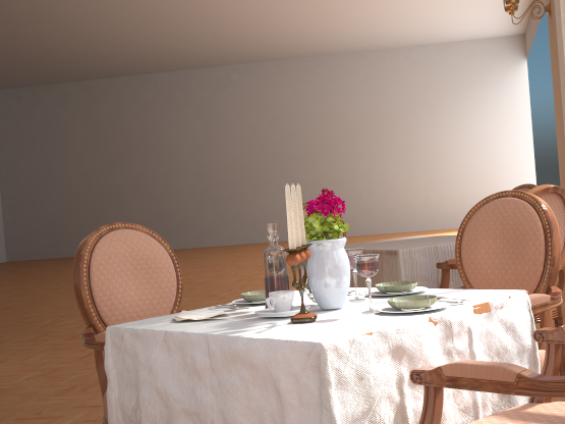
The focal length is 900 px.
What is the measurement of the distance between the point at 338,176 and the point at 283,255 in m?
17.6

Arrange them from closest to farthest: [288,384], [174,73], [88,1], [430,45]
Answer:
1. [288,384]
2. [88,1]
3. [430,45]
4. [174,73]

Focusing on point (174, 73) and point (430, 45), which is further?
point (174, 73)

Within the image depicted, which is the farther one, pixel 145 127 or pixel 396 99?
pixel 145 127

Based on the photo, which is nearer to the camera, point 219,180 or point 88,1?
point 88,1

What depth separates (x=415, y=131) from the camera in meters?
19.4

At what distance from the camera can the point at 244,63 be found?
20.2m

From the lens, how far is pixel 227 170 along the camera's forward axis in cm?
2035

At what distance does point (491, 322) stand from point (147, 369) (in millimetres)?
843

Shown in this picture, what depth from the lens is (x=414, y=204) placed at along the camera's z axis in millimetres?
19444

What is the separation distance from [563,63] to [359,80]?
14833 millimetres

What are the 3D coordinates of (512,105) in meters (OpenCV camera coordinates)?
(4.89, -2.26, 18.90)

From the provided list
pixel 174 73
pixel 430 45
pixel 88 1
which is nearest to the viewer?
pixel 88 1

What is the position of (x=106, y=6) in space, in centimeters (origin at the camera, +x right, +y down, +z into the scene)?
(-260, -304, 1360)

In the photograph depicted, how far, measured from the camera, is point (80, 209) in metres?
21.2

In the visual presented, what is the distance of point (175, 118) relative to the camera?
20.6m

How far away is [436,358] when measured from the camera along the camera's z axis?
2.01 metres

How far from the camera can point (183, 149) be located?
67.4 feet

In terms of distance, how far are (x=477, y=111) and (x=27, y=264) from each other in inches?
397

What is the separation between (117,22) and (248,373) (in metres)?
13.6

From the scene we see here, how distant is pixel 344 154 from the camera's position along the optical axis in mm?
19741

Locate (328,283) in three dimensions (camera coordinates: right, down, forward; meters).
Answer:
(0.11, 0.18, 2.22)

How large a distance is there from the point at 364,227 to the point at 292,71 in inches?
149
